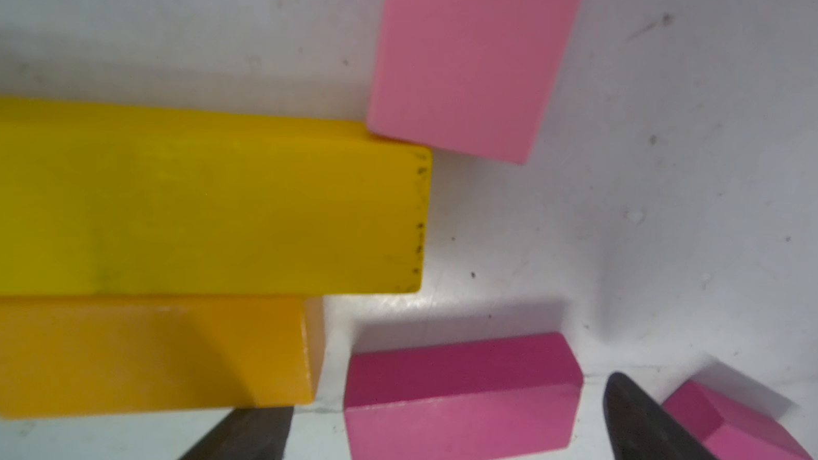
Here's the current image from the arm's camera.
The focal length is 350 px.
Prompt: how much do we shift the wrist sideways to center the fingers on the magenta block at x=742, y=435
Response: right: 9 centimeters

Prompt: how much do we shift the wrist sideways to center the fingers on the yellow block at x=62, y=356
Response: left: 7 centimeters

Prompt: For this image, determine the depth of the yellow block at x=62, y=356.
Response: 6 centimeters

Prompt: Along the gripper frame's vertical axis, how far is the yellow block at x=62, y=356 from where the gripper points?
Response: up: 4 centimeters

